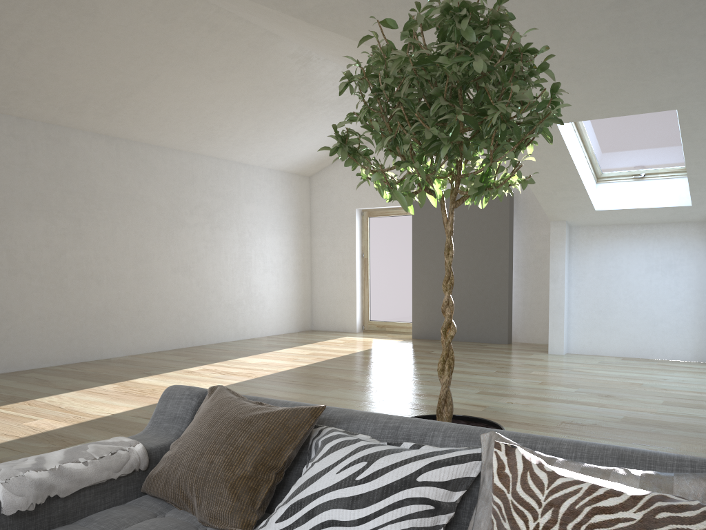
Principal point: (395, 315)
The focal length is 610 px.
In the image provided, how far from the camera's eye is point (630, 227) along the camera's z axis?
7.55m

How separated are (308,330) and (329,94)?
14.1 ft

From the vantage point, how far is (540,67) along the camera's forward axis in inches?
80.2

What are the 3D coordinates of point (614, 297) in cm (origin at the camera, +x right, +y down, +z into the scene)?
(276, -24, 770)

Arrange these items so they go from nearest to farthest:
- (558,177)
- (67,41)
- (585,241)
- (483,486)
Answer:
1. (483,486)
2. (67,41)
3. (558,177)
4. (585,241)

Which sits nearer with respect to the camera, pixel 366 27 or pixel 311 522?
pixel 311 522

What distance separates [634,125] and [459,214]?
133 inches

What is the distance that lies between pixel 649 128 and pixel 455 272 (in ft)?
12.3

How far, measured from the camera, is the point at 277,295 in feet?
34.1

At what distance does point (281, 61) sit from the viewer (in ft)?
23.8

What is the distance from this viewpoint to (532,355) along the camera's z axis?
7.84 m

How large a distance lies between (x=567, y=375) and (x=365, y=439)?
201 inches

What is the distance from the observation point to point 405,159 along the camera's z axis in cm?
201

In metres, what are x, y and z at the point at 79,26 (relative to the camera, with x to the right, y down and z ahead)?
(-2.92, -2.68, 5.67)

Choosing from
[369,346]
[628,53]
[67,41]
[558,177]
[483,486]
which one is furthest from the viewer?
[369,346]

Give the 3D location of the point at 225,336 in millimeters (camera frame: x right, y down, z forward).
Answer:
(-2604, 316, 9399)

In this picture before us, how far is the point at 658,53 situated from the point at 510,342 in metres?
5.03

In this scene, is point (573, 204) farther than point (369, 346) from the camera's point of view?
No

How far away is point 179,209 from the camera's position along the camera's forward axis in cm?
857

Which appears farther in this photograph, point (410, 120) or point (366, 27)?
point (366, 27)

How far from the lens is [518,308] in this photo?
30.3 feet

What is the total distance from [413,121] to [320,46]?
5.01 meters

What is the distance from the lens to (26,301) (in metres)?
6.80
